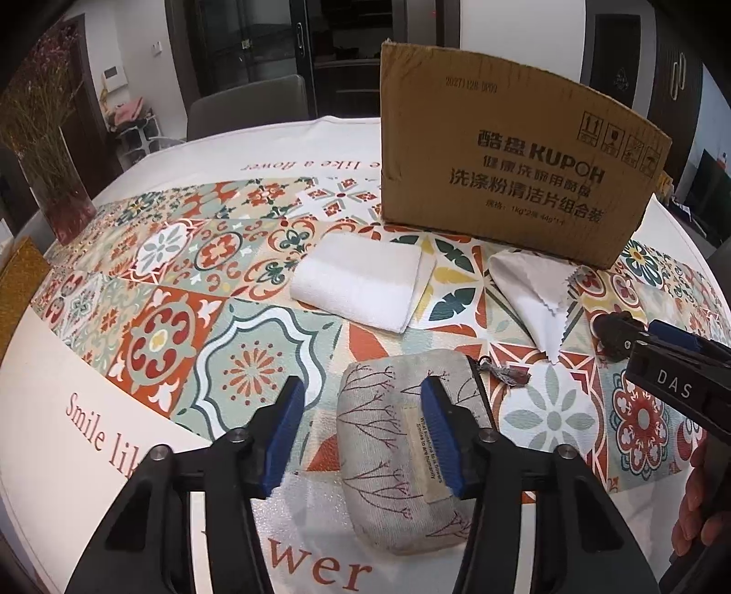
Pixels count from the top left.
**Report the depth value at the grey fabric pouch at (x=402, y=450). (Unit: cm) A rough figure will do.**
11 cm, roughly.

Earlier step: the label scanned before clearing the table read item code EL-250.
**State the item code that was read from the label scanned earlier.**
The item code read from the label was EL-250.

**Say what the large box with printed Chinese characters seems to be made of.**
Brown corrugated cardboard

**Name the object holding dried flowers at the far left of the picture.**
A glass vase

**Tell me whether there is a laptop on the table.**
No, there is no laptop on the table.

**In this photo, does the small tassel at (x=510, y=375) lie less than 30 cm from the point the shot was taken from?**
yes

